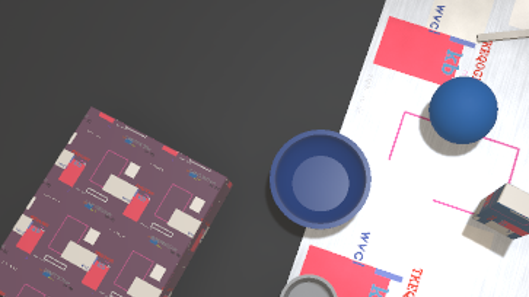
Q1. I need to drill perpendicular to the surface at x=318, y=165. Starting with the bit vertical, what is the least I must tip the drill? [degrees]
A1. 0

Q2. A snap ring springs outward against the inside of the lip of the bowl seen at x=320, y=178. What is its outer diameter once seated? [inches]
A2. 3.4

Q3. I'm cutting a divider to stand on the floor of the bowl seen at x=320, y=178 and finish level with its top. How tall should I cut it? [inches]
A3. 0.9

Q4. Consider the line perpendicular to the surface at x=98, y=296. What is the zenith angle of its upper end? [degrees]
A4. 0

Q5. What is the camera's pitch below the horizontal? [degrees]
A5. 74

